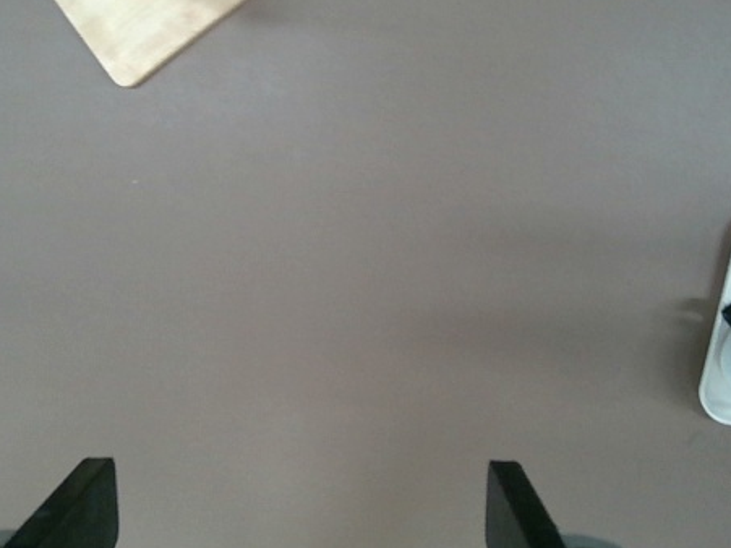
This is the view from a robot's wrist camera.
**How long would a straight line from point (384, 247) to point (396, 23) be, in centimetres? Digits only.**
21.2

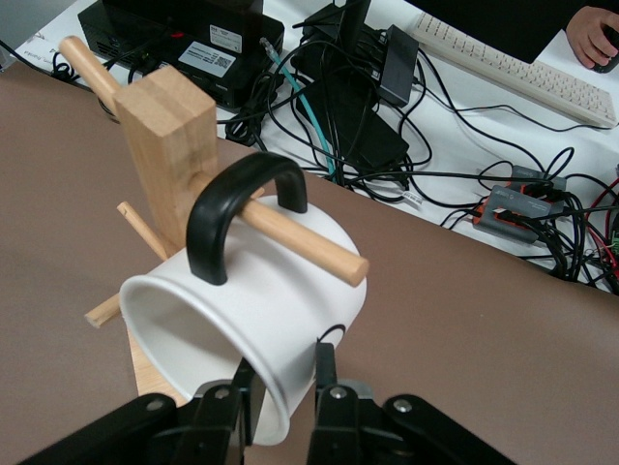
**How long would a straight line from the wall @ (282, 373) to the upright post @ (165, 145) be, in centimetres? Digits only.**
9.1

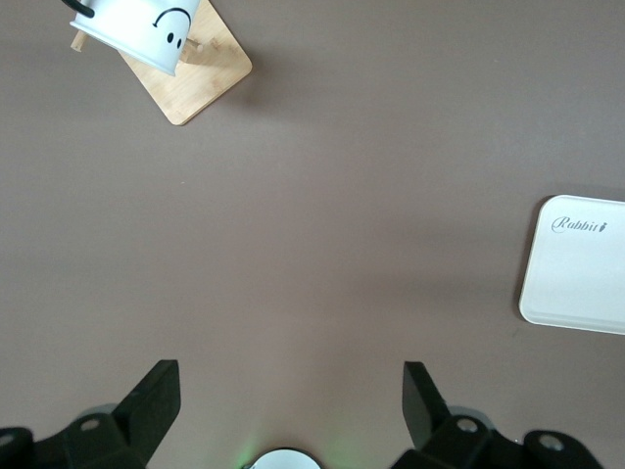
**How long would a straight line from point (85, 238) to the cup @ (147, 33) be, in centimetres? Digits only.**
44.7

